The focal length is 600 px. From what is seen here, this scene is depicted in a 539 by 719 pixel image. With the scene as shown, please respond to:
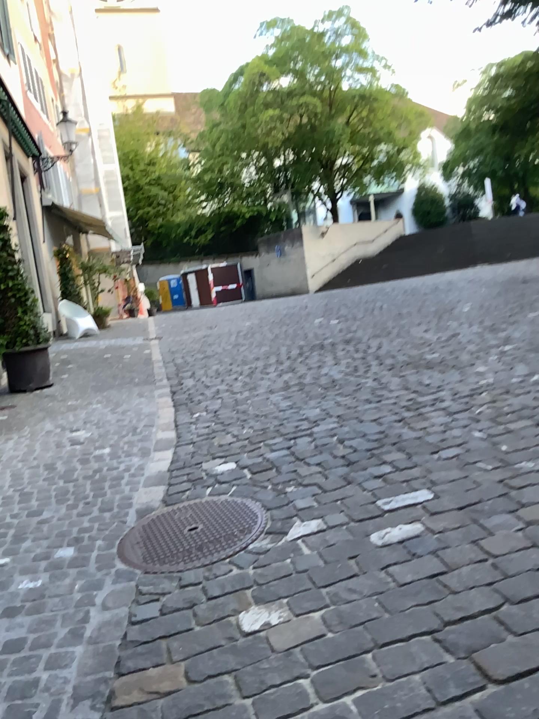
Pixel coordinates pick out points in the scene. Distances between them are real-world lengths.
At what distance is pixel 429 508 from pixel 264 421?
1.85 m

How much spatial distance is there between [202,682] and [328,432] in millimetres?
2158

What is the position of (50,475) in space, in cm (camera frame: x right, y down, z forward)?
(-137, 78, 376)

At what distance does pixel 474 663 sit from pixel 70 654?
1306 mm

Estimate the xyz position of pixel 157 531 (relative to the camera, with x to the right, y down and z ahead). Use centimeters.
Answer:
(-53, 86, 285)

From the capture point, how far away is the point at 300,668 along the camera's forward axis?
1.79 m

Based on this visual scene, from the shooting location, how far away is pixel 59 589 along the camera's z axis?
243 centimetres

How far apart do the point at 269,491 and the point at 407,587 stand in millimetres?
1128

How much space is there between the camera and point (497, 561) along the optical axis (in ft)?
7.09

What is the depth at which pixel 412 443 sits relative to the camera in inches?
134

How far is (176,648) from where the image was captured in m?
1.98

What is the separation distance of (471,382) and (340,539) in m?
2.33

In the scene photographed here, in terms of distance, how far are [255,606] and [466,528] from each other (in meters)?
0.91

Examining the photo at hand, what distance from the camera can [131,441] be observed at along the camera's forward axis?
4309 mm

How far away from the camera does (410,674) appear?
5.55 ft

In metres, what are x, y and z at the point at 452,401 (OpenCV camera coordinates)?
(1.24, 0.34, 4.03)

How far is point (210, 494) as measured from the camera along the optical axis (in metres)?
3.20

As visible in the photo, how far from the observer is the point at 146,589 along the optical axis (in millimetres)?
2359
